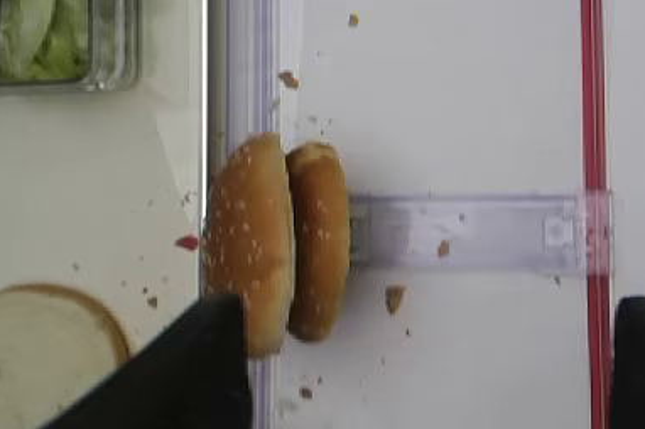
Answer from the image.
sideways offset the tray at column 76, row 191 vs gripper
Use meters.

0.179 m left.

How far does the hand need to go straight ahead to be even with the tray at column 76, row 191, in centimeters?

About 28.5 cm.

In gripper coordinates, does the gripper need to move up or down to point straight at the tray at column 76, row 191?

Down.

